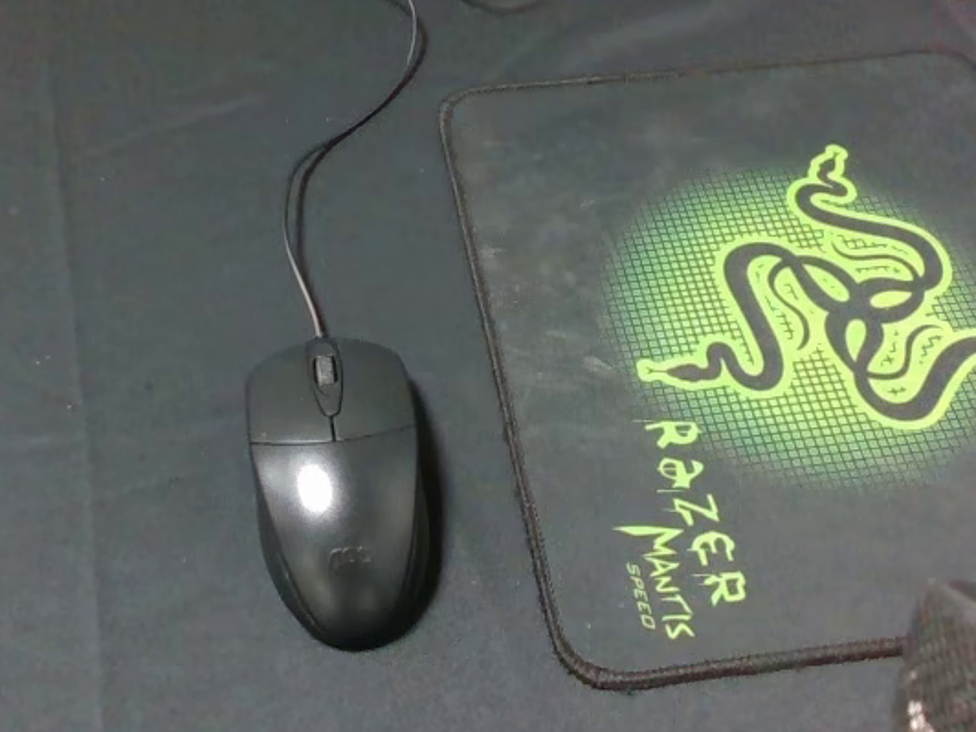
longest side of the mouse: 11.0 cm
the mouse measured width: 5.4 cm
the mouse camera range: 37.3 cm
